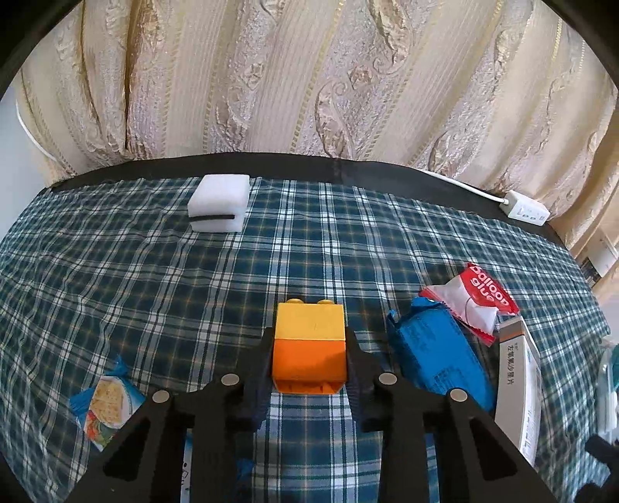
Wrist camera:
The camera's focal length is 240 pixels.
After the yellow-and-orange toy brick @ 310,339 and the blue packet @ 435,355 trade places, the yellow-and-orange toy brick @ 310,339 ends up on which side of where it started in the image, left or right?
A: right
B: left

A: right

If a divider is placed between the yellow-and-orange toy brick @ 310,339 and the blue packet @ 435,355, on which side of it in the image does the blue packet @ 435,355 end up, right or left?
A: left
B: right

B: right

